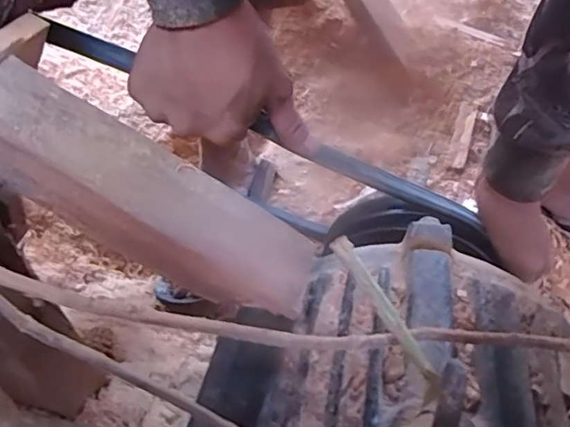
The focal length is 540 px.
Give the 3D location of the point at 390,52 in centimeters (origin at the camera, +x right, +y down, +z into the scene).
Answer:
(15.7, -24.2, 79.7)

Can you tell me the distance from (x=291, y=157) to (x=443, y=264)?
0.414 metres

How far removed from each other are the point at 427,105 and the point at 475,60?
0.358ft

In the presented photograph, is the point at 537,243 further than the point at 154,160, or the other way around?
the point at 537,243

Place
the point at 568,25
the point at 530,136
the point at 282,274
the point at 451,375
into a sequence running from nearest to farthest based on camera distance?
the point at 451,375 → the point at 282,274 → the point at 568,25 → the point at 530,136

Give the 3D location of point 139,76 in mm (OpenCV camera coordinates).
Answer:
(-95, -90, 352)

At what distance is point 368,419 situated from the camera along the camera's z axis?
0.765 feet

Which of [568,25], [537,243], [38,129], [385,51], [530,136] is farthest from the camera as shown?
[385,51]

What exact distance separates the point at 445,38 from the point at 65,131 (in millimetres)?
680

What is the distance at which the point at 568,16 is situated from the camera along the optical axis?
32.2 cm

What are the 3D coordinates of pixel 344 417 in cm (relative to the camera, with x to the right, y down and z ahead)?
(2.7, 9.1, 24.2)

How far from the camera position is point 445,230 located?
32.2 centimetres

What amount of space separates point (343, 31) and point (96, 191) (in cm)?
62.7

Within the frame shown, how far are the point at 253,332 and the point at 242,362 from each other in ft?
0.297

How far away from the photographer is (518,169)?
39.1cm

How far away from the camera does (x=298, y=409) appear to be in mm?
251

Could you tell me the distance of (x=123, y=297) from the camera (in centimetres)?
59.7

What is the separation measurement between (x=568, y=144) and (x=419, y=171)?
0.335m

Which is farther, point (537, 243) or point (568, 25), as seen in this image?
point (537, 243)

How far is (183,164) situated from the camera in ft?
0.995

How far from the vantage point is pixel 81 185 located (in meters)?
0.270

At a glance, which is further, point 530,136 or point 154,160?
point 530,136

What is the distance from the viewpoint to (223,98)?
343 millimetres
